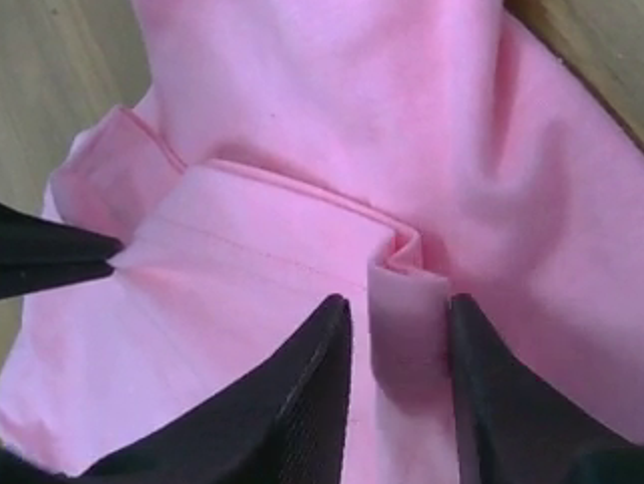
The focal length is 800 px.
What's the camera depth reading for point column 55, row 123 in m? 0.309 meters
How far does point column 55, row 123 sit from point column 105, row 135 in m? 0.064 meters
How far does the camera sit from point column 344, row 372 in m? 0.140 meters
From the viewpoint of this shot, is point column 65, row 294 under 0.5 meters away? yes
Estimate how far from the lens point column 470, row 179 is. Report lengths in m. 0.147 meters
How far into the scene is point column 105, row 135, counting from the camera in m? 0.255 meters
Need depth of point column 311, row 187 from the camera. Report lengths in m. 0.182 meters
